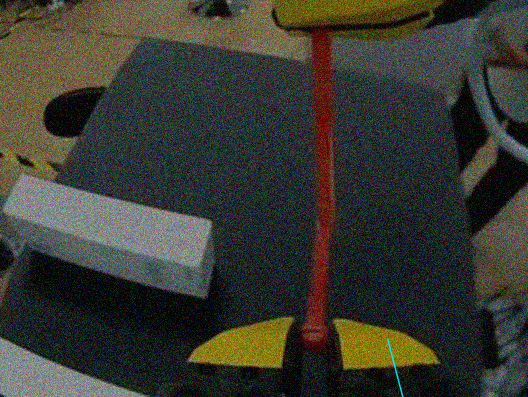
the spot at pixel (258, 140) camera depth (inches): 28.0
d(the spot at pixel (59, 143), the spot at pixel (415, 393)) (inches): 74.5
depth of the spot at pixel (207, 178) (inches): 25.9
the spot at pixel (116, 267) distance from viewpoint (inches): 20.5
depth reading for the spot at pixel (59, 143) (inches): 66.3
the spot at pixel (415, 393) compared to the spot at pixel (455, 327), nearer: spot at pixel (415, 393)
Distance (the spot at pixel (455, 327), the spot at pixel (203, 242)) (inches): 14.7
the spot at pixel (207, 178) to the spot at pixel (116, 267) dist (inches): 8.5
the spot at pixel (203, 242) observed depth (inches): 18.6
